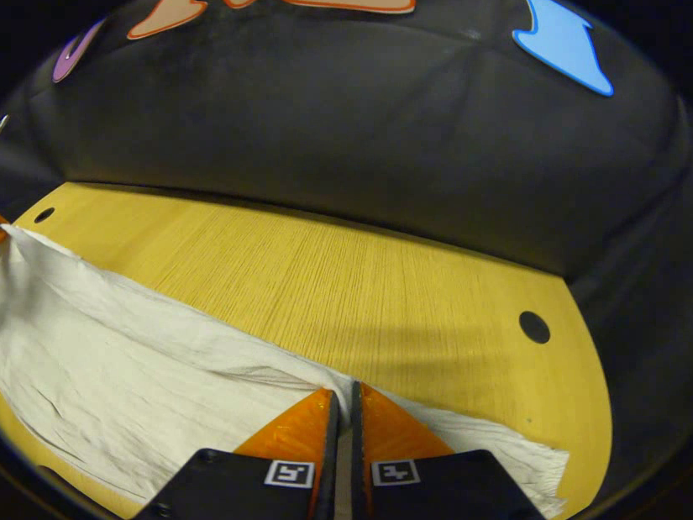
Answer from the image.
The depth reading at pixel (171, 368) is 151 mm.
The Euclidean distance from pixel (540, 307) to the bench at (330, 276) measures 284 mm.
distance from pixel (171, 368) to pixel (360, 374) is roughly 143 mm
